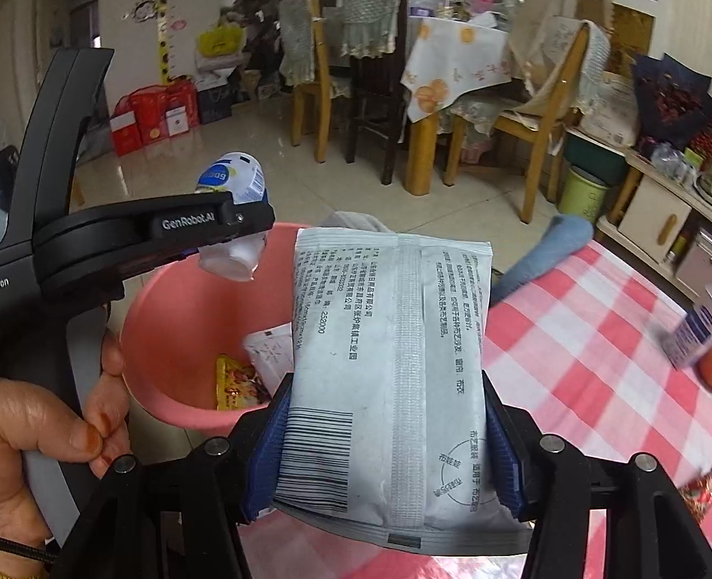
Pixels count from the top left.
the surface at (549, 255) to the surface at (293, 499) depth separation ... 28.9cm
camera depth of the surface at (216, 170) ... 19.8cm
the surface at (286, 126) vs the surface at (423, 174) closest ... the surface at (423, 174)
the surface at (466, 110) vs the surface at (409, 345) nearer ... the surface at (409, 345)
